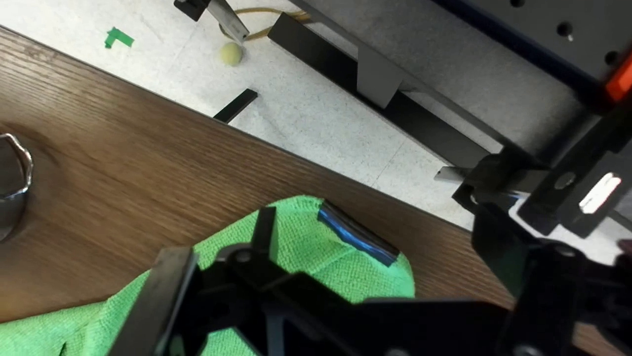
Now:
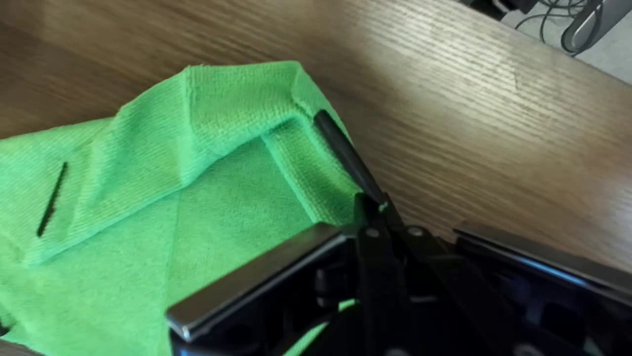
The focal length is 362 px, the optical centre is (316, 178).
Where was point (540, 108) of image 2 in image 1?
hidden
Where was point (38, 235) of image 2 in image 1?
out of view
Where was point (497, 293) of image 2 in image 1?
on the gripper
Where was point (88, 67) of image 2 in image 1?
[101, 257]
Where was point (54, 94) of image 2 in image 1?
[72, 276]
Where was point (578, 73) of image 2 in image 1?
hidden
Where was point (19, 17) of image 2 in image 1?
[57, 216]
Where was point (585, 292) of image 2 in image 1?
on the gripper
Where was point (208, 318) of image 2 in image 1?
on the gripper
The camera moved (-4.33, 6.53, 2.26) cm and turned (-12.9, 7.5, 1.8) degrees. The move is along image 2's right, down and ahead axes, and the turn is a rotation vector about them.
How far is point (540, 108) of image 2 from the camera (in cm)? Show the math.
Same point in image 1: hidden, so can't triangulate
Estimated depth ≈ 20.8 cm
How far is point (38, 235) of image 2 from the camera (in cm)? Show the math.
Same point in image 1: out of view, so can't triangulate
Estimated depth ≈ 21.1 cm
